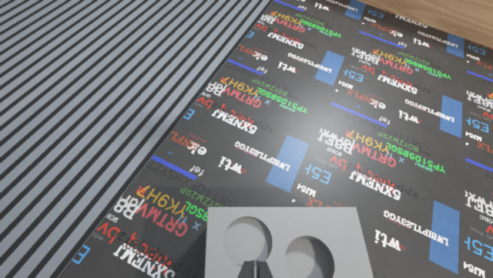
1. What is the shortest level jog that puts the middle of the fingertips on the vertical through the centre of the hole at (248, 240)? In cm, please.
3
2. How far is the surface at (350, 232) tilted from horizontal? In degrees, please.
0
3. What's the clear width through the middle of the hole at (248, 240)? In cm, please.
4
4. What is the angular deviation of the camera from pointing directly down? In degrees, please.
32
